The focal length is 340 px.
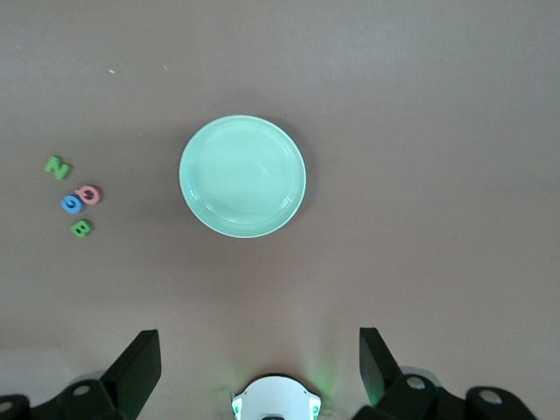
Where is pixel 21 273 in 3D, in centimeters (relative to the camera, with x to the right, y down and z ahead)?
(-48.9, 11.7, 62.9)

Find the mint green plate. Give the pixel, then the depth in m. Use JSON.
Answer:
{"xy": [243, 177], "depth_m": 0.551}

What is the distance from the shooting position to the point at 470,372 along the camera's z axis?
2.262 ft

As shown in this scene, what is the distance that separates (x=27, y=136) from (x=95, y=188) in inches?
5.11

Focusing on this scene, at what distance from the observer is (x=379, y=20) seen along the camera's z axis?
472mm

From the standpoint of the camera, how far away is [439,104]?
50.9 centimetres

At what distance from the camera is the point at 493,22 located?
470 mm

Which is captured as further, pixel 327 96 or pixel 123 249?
pixel 123 249

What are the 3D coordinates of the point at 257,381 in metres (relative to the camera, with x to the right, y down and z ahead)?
(-0.050, 0.352, 0.699)

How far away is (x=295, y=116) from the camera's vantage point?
520 millimetres

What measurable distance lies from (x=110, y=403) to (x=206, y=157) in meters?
0.47

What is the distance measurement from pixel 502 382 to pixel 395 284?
344mm

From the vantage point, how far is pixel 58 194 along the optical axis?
0.57 metres

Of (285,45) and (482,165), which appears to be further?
(482,165)

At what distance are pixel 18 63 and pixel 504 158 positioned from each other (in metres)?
0.76

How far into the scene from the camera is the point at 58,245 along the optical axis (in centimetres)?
60.6

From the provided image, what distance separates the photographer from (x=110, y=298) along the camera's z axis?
643 millimetres

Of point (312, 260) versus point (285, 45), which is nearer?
point (285, 45)
